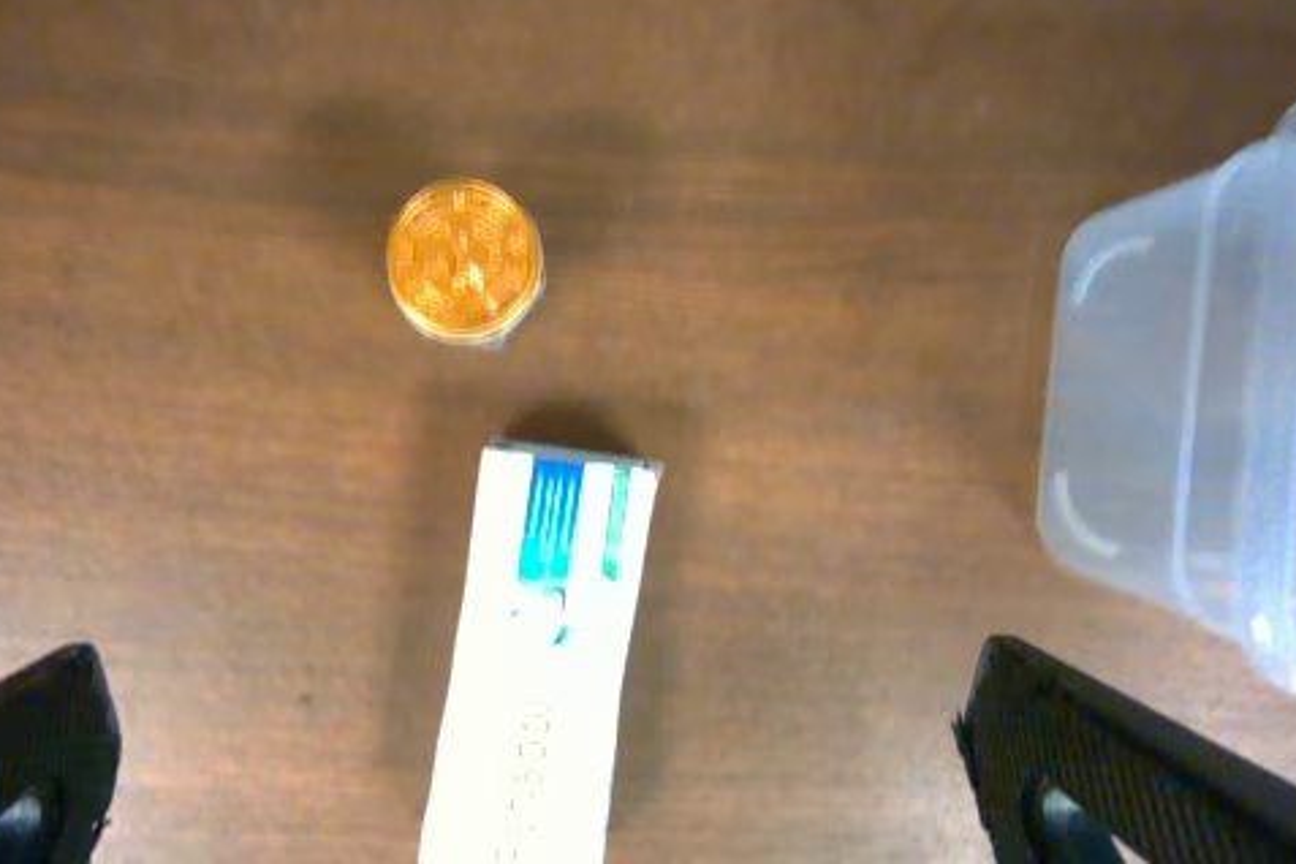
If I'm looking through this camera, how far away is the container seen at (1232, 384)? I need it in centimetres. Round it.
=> 21
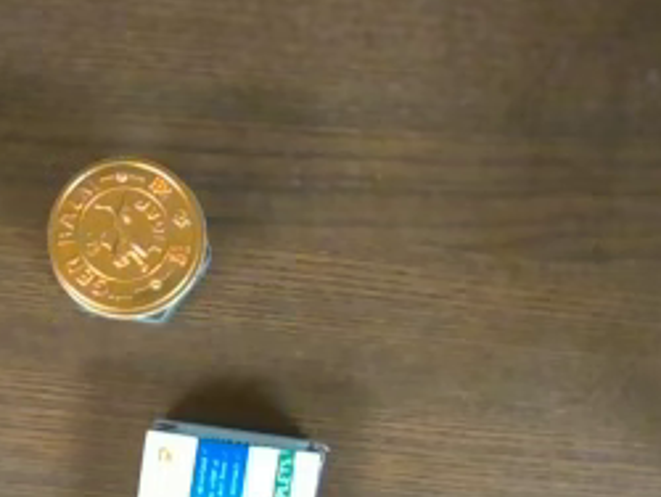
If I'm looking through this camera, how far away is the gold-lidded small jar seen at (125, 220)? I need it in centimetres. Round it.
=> 21
